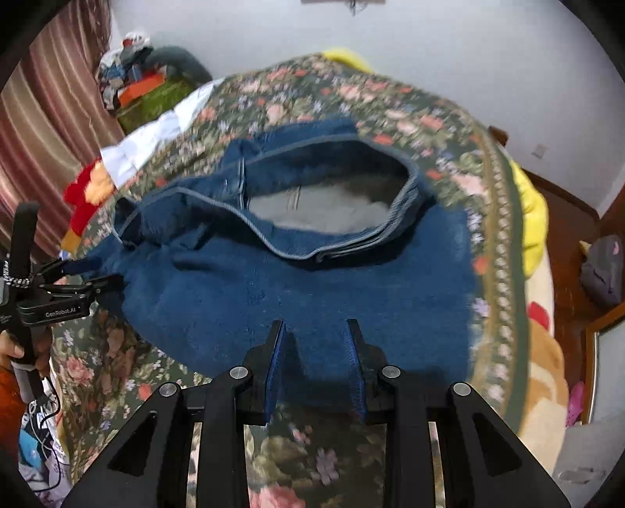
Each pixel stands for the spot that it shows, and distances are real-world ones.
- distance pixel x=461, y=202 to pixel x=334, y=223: 170 millimeters
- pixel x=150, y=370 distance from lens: 204 millimeters
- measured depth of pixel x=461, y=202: 248 millimeters
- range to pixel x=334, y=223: 213 millimeters
